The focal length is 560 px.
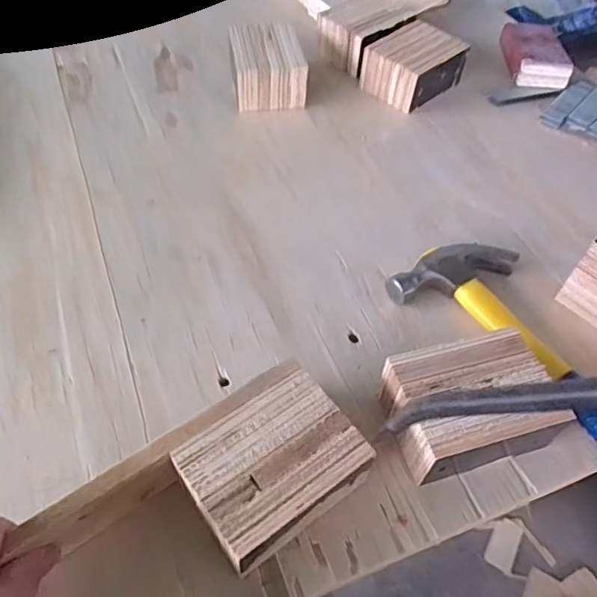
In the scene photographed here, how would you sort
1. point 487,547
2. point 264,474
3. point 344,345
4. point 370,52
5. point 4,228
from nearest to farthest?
1. point 264,474
2. point 344,345
3. point 4,228
4. point 370,52
5. point 487,547

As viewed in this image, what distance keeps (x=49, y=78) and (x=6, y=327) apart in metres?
0.441

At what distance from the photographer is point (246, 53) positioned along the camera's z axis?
739 millimetres

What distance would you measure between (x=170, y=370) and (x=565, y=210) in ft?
1.616

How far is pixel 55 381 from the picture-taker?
1.636 ft

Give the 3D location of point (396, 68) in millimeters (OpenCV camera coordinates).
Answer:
(131, -305, 742)

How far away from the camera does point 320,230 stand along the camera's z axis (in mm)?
621

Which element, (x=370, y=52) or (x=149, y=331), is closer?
(x=149, y=331)

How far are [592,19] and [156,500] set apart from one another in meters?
1.537

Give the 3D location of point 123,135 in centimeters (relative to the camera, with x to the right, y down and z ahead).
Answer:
(-22.7, -21.1, 72.3)

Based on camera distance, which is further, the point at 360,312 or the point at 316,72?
the point at 316,72

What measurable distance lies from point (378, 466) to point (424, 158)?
420 millimetres

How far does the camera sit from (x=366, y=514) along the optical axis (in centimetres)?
43.6

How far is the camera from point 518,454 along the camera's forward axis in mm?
469

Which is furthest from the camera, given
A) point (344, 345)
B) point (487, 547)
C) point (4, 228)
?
point (487, 547)

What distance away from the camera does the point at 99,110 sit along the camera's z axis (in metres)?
0.756

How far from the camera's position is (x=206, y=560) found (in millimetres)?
411

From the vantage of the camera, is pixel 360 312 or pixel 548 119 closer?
pixel 360 312

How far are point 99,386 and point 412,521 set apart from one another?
0.950ft

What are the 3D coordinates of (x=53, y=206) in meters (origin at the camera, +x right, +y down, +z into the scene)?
(-0.280, -0.106, 0.639)

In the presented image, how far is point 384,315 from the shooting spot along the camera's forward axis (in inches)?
21.86

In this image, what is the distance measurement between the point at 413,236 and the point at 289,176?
0.168 meters

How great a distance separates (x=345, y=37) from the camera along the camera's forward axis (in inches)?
31.30
